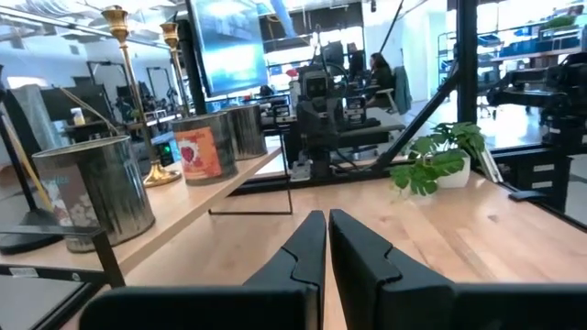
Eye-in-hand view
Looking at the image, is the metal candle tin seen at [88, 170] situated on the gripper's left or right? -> Pretty sure it's left.
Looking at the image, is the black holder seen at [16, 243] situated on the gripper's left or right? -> Pretty sure it's left.
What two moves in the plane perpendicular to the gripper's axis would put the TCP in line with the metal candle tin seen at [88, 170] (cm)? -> Shift 18.6 cm left and 3.1 cm down.
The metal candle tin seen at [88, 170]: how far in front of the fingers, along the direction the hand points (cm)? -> Around 13.6 cm to go.
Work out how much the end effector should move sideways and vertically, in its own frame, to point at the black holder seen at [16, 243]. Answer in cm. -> Go 28.0 cm left and 11.0 cm down.
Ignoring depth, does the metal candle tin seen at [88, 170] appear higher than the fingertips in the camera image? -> Yes.
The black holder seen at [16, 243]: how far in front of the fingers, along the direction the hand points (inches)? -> Around 5.7 in forward.
